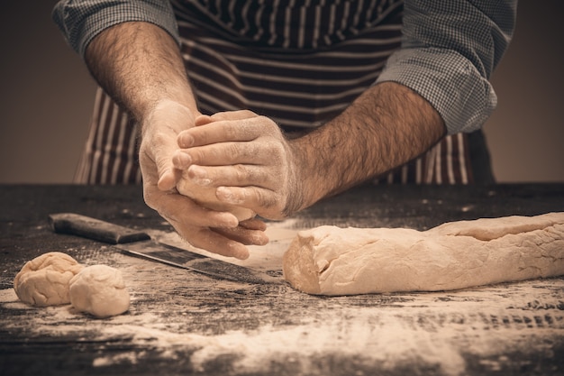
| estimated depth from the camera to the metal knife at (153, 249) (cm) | 121 |
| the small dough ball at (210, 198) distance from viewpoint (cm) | 110 |
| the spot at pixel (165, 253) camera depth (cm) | 120 |
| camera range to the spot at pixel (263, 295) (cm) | 108 |
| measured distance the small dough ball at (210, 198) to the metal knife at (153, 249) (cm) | 15 |
